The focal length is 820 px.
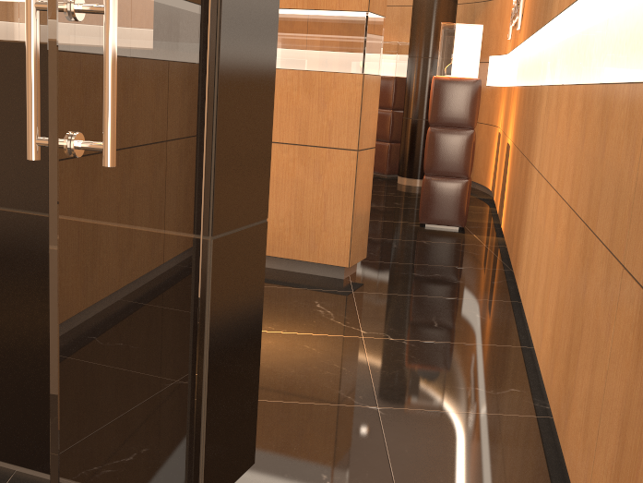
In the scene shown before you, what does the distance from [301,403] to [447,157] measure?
4.97m

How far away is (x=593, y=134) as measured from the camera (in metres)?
3.11

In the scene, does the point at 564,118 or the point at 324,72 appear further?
the point at 324,72

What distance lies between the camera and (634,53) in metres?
2.54

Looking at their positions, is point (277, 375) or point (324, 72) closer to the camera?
point (277, 375)

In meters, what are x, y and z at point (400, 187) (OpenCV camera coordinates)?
(1.10, -0.74, 11.35)

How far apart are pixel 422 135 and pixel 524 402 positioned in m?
8.03

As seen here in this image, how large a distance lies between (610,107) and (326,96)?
3.06 metres

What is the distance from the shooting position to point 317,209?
5.83 metres

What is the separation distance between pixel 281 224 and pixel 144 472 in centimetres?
396

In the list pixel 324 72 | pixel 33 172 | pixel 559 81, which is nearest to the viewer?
pixel 33 172

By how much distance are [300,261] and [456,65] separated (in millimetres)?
3091

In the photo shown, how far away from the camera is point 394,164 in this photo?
12499 millimetres

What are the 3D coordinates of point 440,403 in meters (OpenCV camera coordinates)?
(0.54, 0.73, 3.71)

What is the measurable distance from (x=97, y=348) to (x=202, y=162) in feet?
2.47

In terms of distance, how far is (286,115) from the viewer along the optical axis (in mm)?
5799

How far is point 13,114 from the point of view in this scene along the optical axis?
99.0 inches

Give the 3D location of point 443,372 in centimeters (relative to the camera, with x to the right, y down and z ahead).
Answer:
(61, 66, 411)

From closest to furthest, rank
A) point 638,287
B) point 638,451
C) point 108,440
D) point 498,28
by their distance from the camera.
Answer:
point 108,440
point 638,451
point 638,287
point 498,28

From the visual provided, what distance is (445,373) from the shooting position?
4.10 meters

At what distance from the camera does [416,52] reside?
37.3 feet

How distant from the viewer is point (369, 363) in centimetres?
417

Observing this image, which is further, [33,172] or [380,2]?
[380,2]
